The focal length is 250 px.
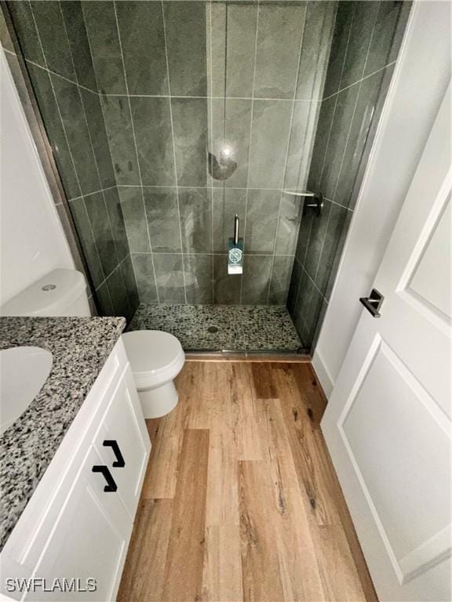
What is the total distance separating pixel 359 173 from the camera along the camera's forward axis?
1176mm

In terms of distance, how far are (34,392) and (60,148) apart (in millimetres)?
1182

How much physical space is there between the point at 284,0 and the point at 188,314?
215 centimetres

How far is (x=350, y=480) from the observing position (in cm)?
106

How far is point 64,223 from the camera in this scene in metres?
1.30

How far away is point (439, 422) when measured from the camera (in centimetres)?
65

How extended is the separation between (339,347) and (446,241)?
2.94 feet

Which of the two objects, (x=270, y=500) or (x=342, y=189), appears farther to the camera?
(x=342, y=189)

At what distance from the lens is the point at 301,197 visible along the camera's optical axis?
1.93 m

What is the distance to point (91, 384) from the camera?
627mm

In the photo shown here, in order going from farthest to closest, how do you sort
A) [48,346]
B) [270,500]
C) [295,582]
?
[270,500] → [295,582] → [48,346]

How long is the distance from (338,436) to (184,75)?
2.25m

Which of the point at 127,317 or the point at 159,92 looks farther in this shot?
the point at 127,317

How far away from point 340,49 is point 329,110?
268 mm

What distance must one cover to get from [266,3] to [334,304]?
176cm

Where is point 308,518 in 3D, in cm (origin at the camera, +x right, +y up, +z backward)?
(35, -94, -107)

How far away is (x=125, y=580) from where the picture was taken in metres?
0.91

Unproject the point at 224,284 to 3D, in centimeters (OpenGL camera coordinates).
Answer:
(-2, 16, -233)

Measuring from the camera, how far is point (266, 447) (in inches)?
51.4

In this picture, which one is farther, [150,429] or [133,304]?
[133,304]

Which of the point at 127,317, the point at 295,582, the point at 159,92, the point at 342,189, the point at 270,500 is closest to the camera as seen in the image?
the point at 295,582

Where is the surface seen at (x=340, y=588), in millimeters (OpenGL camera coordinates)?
(418, -1053, -908)

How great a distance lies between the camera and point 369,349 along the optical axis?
96 cm
